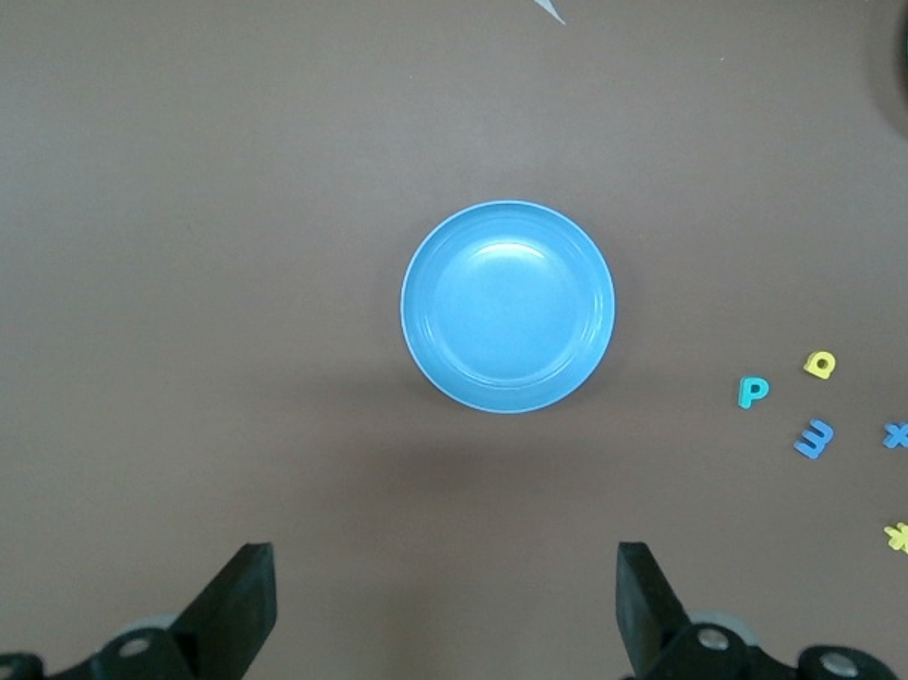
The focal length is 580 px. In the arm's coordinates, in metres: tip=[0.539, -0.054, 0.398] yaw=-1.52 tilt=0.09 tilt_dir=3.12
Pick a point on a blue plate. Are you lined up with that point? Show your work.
Blue plate: pixel (507, 300)
Going straight down, the gripper lands at: (475, 327)
Offset right in the image ≈ 0.030 m
Offset up in the image ≈ 0.025 m
Image right, in the arm's axes = (cos(yaw), sin(yaw)) = (cos(-1.52), sin(-1.52)) = (0.051, -0.999)
Image up, in the arm's axes = (-sin(yaw), cos(yaw)) = (0.999, 0.051)
Move = offset right × image right + offset up × image up = 0.030 × (0.051, -0.999) + 0.025 × (0.999, 0.051) = (0.027, -0.029) m
Goal = tip + move = (0.539, -0.054) + (0.027, -0.029) = (0.566, -0.083) m
Distance to move = √(0.027² + (-0.029)²) = 0.040 m
Lined up (within 0.02 m)? 0.040 ≥ 0.02, so no
